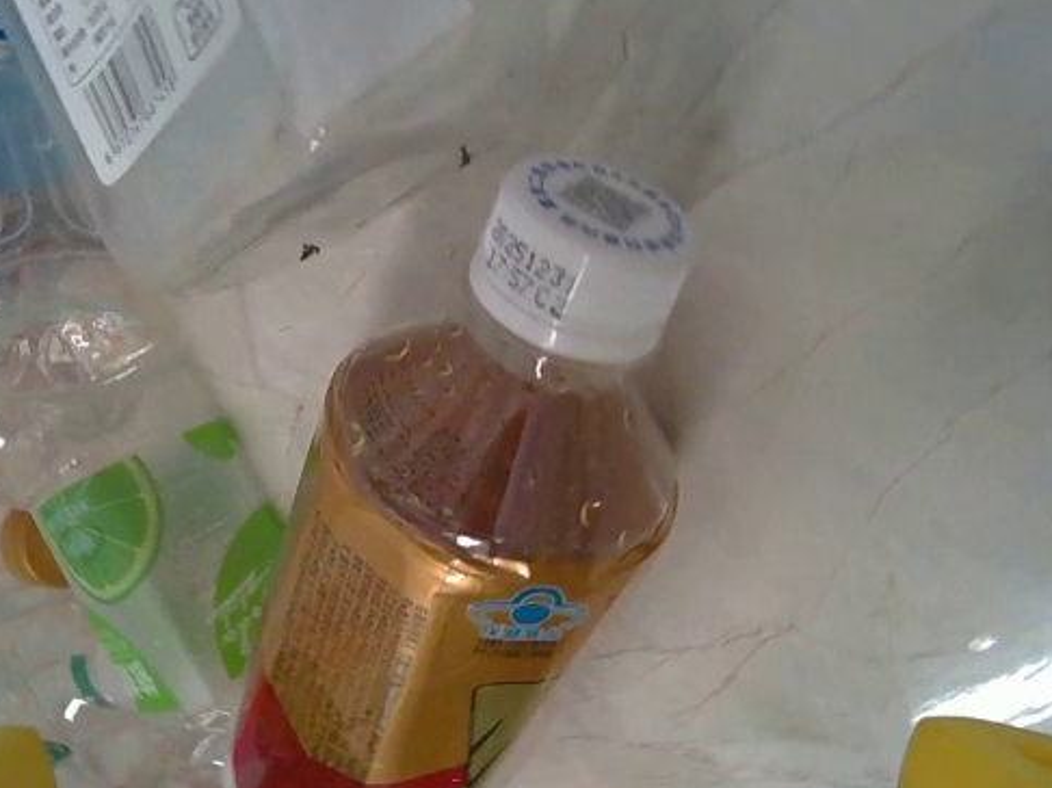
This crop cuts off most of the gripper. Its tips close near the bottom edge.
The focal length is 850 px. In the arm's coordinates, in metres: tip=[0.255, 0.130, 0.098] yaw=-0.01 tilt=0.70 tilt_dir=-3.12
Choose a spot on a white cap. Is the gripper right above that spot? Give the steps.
White cap: pixel (581, 247)
Going straight down, the gripper lands at: (787, 460)
Gap right in the picture ≈ -0.016 m
Gap up in the picture ≈ 0.046 m
Picture right, in the arm's axes = (cos(yaw), sin(yaw)) = (cos(-0.01), sin(-0.01)) = (1.000, -0.010)
Picture up, in the arm's axes = (-sin(yaw), cos(yaw)) = (0.010, 1.000)
Move = gap right * picture right + gap up * picture up = -0.016 * (1.000, -0.010) + 0.046 * (0.010, 1.000) = (-0.016, 0.046) m
New position = tip + move = (0.255, 0.130) + (-0.016, 0.046) = (0.239, 0.176) m
Length of the move = sqrt((-0.016)^2 + 0.046^2) = 0.049 m
Lined up (within 0.02 m)? 0.049 >= 0.02, so no
